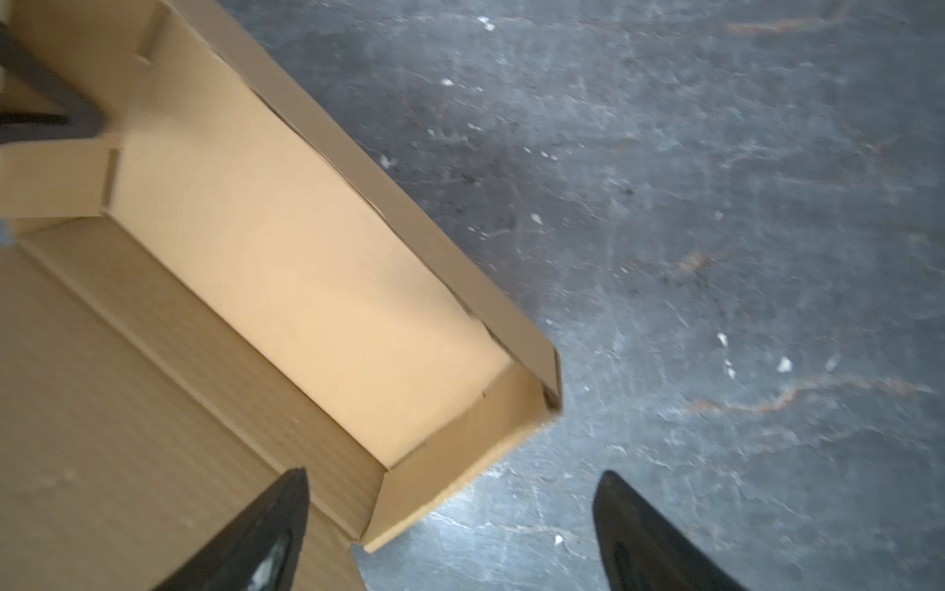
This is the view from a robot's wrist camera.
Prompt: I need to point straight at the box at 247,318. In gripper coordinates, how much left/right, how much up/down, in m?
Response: Left: 0.135 m / down: 0.027 m.

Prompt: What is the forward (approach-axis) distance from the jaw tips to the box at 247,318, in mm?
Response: 134 mm.

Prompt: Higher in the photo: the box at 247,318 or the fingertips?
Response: The box at 247,318.

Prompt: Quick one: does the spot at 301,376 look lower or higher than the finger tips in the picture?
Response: Higher.

